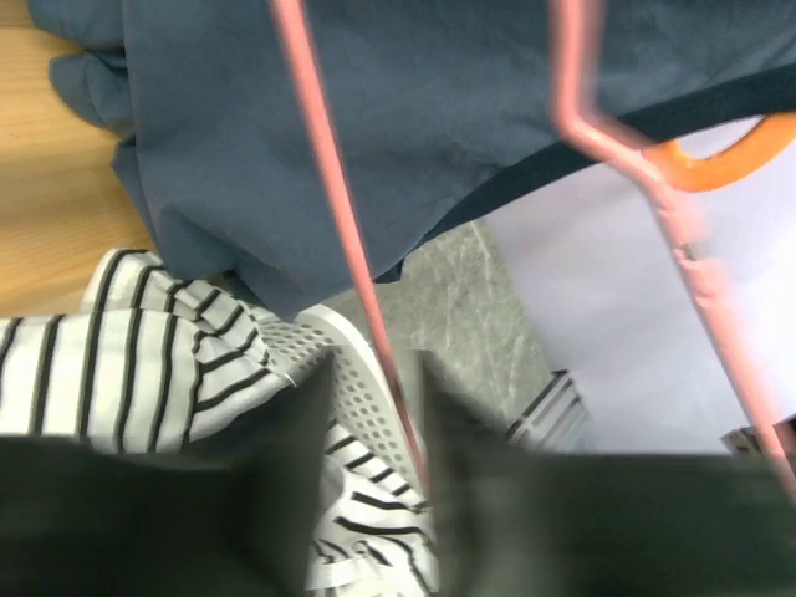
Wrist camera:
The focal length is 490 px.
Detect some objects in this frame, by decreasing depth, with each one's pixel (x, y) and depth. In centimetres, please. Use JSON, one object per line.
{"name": "striped white cloth", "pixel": [149, 360], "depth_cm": 26.1}
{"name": "dark blue cloth", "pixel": [440, 107], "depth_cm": 21.3}
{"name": "orange ring", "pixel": [772, 133], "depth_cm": 16.1}

